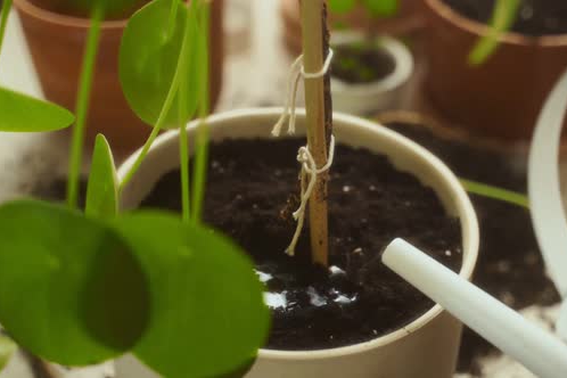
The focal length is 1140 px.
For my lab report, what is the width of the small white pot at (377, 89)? 6 cm
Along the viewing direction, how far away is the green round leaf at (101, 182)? 41 cm
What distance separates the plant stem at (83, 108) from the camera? 40 cm
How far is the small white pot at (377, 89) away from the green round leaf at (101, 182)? 34 cm
